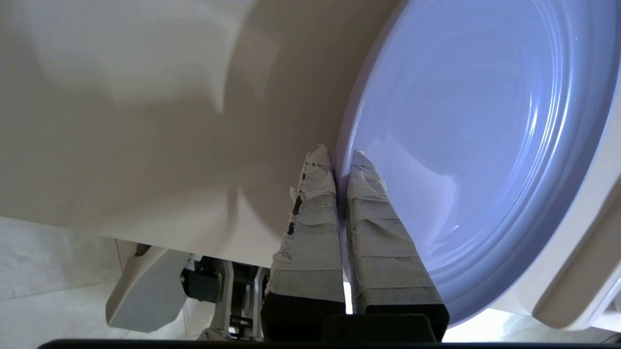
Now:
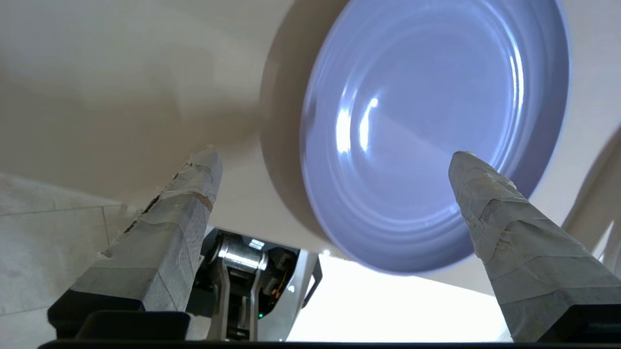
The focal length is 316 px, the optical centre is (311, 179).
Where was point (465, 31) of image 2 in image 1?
[488, 30]
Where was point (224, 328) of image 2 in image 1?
[227, 316]
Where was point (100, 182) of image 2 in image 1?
[68, 212]
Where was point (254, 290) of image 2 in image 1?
[258, 278]
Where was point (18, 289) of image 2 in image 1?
[27, 273]
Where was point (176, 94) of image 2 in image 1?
[150, 113]
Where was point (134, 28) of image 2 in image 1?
[96, 37]
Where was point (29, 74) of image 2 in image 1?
out of view
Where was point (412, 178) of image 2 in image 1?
[421, 195]
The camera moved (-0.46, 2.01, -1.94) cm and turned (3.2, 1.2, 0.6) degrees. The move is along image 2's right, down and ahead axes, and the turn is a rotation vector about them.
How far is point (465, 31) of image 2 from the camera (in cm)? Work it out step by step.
Match in image 1: (488, 30)
Lens distortion: small
Without the rotation = (488, 30) rotated by (-3.2, -1.2, -0.6) degrees = (474, 51)
Parallax in y = 51 - 31 = 20 px
Pixels from centre = 51 - 179 = -128 px
Depth = (focal length * move down - pixels from centre * move ahead) / parallax = (316 * 2.01 - (-128) * (-1.94)) / 20 = (635.16 - 248.32) / 20 = 386.84 / 20 = 19.3 cm
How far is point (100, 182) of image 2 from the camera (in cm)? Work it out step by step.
Match in image 1: (68, 212)
Lens distortion: small
Without the rotation = (68, 212) rotated by (-3.2, -1.2, -0.6) degrees = (56, 233)
Parallax in y = 233 - 182 = 51 px
Pixels from centre = 233 - 179 = 54 px
Depth = (focal length * move down - pixels from centre * move ahead) / parallax = (316 * 2.01 - 54 * (-1.94)) / 51 = (635.16 - (-104.76)) / 51 = 739.92 / 51 = 14.5 cm
